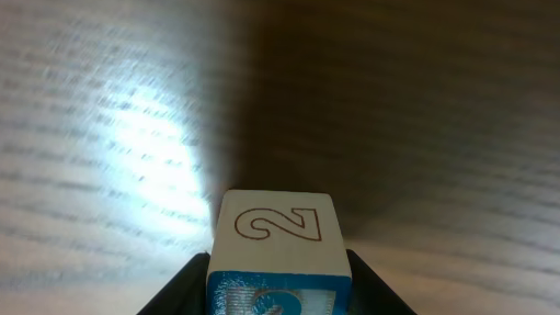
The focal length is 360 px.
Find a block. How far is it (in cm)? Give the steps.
Position in the image: (278, 272)
Edges: (208, 268), (349, 268)
Size in pixels = 349 - 208 = 141 px
Actual size ≈ 2.9 cm
Depth = focal length · actual size / size in pixels = 360 · 2.9 / 141 = 7.4 cm
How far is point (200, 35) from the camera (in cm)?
8.1
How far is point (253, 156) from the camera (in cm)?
9.4
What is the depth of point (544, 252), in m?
0.11
